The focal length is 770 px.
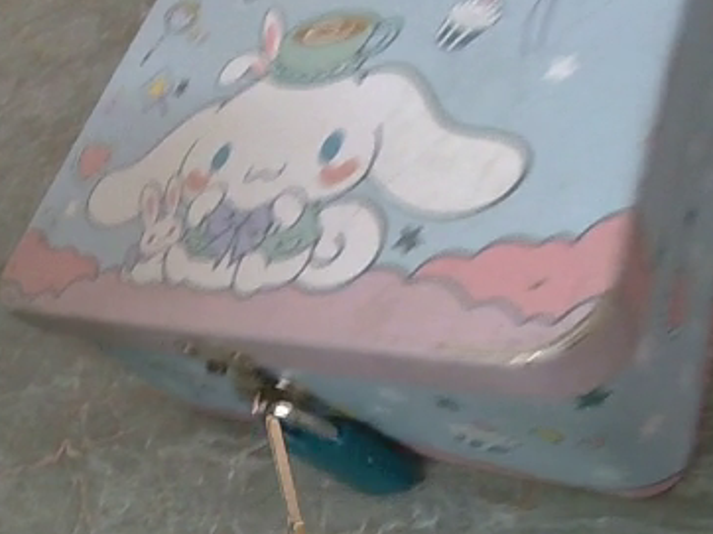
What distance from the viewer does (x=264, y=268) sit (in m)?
0.158

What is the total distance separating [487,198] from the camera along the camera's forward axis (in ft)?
0.450

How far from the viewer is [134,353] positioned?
0.669 ft

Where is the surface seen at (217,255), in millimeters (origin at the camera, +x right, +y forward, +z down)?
(-31, 169, -2)

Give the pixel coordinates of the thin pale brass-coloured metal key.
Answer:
[296,515]

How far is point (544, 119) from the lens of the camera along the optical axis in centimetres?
14.0

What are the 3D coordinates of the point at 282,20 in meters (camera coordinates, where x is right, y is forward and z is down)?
(-0.020, 0.207, -0.065)

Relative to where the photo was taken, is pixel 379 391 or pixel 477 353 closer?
pixel 477 353

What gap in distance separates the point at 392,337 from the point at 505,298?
20 mm

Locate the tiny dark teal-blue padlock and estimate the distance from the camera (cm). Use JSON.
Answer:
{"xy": [357, 458], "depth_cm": 18.6}

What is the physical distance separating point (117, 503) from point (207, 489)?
0.040 metres

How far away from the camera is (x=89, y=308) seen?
185 millimetres

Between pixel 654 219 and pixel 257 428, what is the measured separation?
148mm

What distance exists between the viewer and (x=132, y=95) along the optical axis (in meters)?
0.233

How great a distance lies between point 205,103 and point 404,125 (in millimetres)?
70

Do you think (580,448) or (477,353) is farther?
(580,448)

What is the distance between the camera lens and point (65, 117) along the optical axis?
439 millimetres

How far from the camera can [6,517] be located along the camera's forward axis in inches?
10.95

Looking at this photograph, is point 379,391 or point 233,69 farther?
point 233,69
